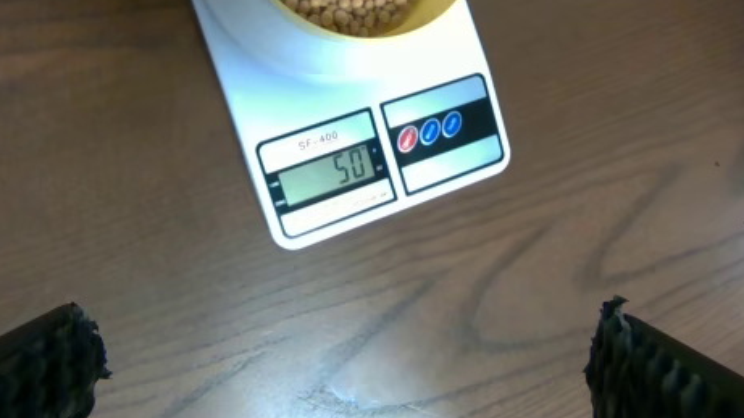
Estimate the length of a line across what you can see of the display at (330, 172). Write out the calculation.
True size ~ 5.1 cm
Edges: (283, 189), (370, 159)
Size in the image = sqrt((370 - 283)**2 + (189 - 159)**2) = 92 px
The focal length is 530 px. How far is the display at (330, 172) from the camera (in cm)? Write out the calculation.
Distance = focal length * true size / size in the image = 530 * 5.1 / 92 = 29.4 cm
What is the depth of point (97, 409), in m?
0.272
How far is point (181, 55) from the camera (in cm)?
29.4
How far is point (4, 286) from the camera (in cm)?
26.6
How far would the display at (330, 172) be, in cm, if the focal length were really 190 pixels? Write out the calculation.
Distance = focal length * true size / size in the image = 190 * 5.1 / 92 = 10.5 cm
